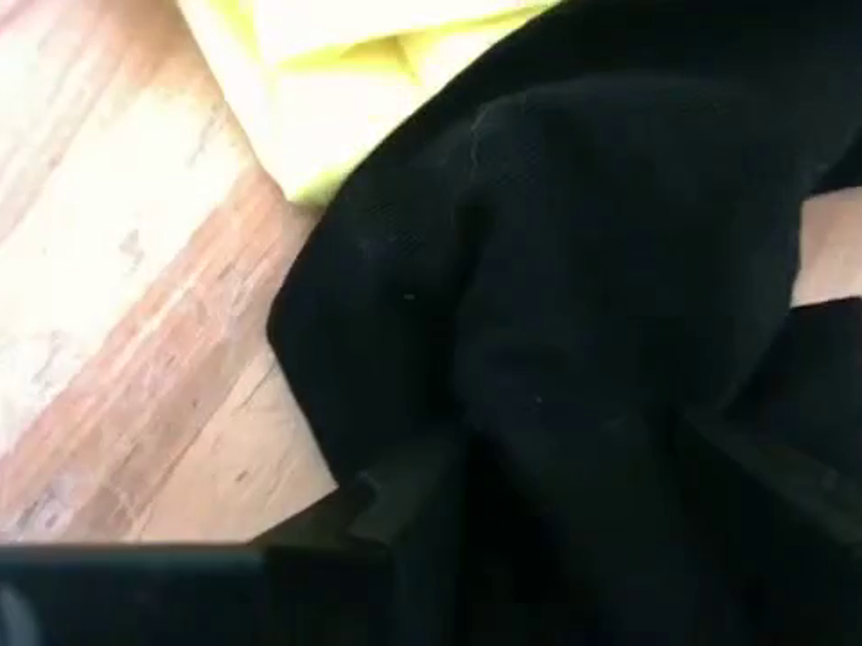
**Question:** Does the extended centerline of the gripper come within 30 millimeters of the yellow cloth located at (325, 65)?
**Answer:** No

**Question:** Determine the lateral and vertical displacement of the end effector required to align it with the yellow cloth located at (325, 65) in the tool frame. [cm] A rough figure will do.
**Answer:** 4 centimeters to the left; 6 centimeters up

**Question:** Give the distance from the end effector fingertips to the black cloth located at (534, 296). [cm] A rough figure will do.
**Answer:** 3 centimeters

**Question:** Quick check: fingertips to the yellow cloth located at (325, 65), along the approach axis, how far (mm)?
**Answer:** 17 millimeters

